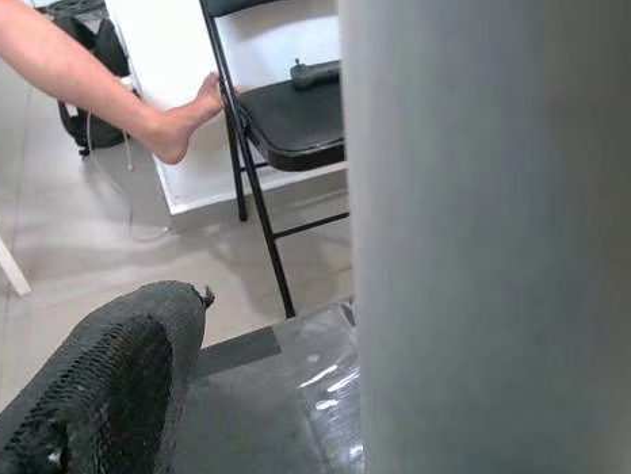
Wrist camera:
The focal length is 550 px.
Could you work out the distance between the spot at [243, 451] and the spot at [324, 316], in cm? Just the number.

6.0

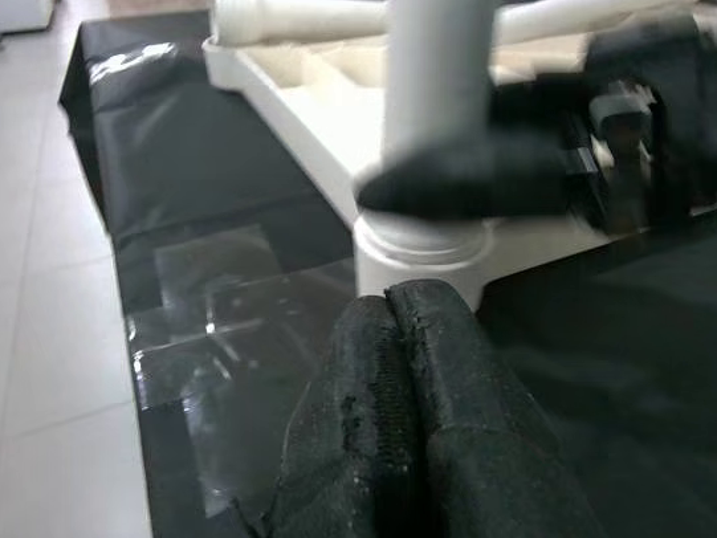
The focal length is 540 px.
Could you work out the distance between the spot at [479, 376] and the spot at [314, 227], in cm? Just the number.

22.6

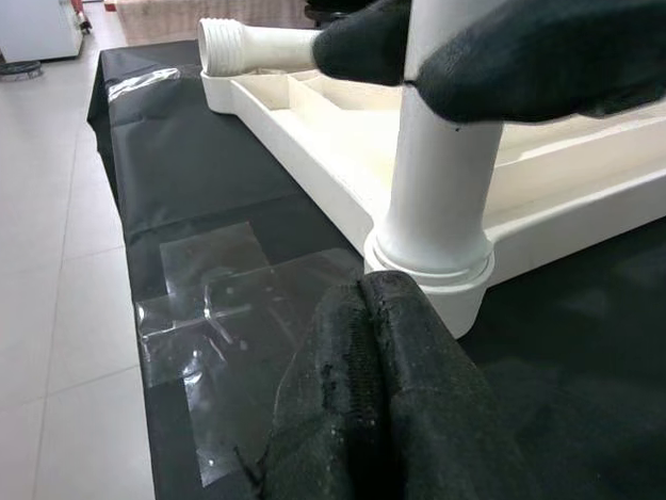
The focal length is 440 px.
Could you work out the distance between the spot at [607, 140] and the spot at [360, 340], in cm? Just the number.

24.6

